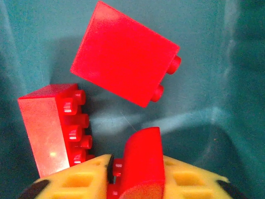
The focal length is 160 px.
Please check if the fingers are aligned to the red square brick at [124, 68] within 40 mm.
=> no
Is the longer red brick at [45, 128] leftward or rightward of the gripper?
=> left
